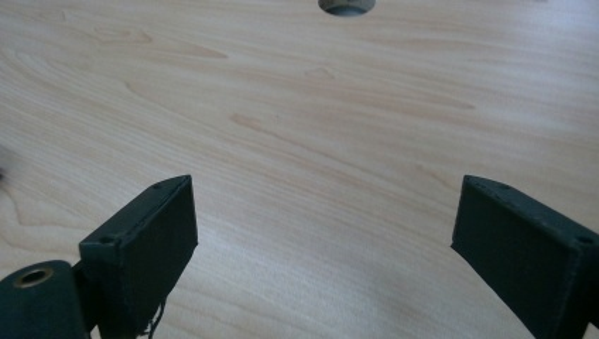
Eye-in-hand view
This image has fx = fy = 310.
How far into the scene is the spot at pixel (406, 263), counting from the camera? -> I'd estimate 6 in.
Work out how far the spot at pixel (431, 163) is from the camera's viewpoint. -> It's about 7 in away.
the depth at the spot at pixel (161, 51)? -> Roughly 10 in.
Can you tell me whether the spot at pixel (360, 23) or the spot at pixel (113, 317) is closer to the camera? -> Pretty sure it's the spot at pixel (113, 317).
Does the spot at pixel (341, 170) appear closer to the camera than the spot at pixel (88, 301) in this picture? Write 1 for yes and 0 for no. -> 0
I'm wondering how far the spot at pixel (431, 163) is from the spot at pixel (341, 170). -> Looks like 2 in.
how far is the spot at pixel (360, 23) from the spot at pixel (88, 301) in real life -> My estimate is 10 in.
